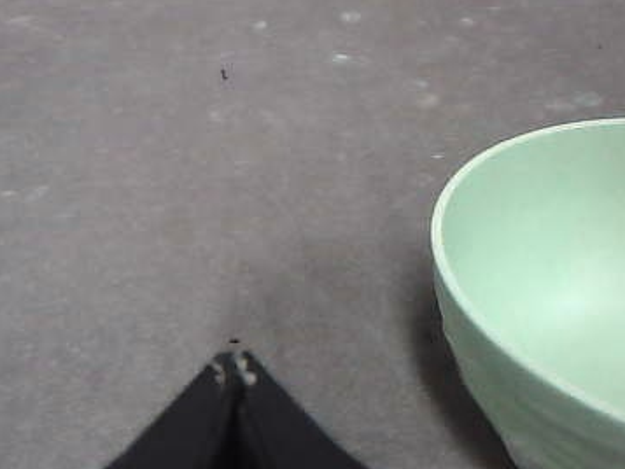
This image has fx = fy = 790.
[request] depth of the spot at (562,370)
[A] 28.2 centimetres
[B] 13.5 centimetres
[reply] [A]
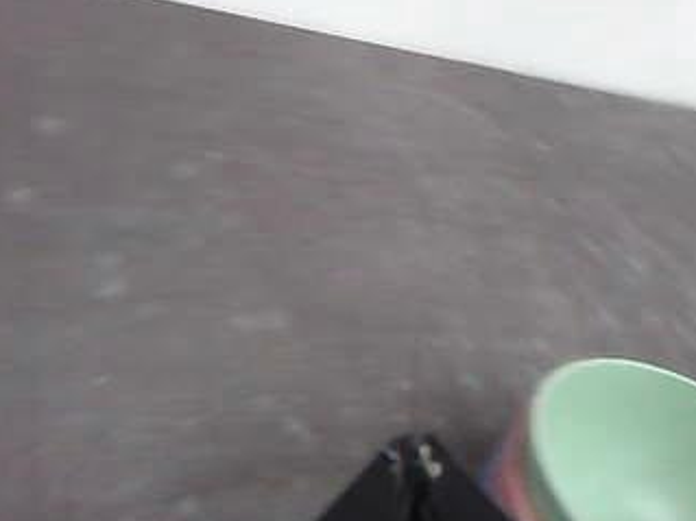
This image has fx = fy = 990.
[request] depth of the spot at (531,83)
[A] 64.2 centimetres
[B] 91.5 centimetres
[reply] [B]
